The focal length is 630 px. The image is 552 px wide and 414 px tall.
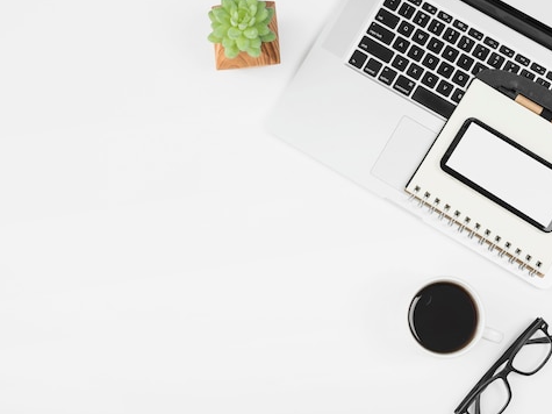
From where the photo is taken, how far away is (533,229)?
2.71 ft

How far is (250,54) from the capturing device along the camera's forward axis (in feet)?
2.66

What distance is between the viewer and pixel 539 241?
83 cm

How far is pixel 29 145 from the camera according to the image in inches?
35.9

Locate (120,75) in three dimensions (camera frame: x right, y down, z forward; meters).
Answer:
(-0.22, -0.19, 0.91)

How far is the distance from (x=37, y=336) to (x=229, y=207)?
13.2 inches

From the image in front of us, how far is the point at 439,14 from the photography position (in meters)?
0.87

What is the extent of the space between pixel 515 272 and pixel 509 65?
0.28 metres

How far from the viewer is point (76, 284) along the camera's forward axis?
0.91 meters

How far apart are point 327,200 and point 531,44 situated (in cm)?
35

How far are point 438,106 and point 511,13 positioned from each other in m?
0.16

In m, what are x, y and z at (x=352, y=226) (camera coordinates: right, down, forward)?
(0.11, 0.03, 0.90)

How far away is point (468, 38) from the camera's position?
2.84 ft

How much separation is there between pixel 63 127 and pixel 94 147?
0.18ft

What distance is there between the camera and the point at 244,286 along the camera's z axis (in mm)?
901

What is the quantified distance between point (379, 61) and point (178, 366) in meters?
0.51

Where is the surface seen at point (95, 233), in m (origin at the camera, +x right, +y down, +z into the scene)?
(-0.26, 0.04, 0.91)

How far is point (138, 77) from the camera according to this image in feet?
2.98
